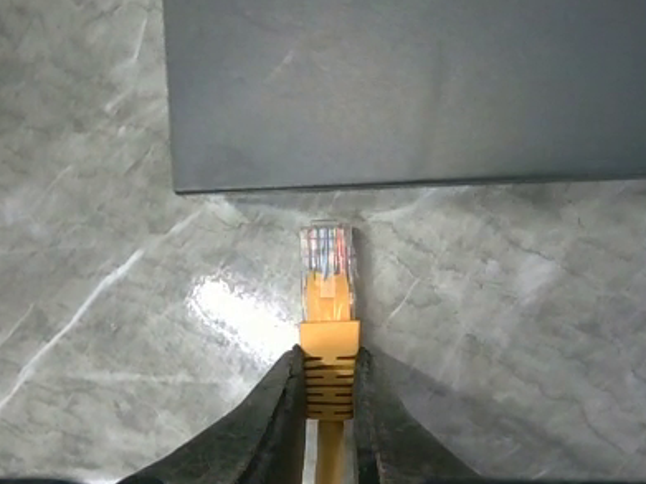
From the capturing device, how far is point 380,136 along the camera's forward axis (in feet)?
0.39

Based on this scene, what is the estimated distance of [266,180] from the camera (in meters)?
0.13

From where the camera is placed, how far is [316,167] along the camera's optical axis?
12.4cm

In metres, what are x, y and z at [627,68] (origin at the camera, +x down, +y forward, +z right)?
(-0.029, 0.110, 0.052)

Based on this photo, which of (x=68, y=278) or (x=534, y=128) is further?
(x=68, y=278)

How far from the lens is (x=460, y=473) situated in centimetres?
7.8

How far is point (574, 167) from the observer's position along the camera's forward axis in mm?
113

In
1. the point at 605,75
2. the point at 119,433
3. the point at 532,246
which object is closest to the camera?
the point at 605,75

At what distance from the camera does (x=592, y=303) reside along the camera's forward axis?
0.453 feet

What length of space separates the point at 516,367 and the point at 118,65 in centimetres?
11.8

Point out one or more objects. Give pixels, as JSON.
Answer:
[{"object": "clear-tipped orange plug", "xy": [327, 266]}]

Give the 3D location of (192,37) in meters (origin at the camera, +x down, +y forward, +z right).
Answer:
(-0.039, 0.130, -0.025)

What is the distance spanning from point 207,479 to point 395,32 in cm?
8.2

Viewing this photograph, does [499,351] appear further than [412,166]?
Yes

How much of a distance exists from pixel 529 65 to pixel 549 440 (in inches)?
3.23

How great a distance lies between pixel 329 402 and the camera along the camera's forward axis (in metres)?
0.14

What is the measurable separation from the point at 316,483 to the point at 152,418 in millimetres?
49

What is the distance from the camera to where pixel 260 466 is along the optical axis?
8.3 cm
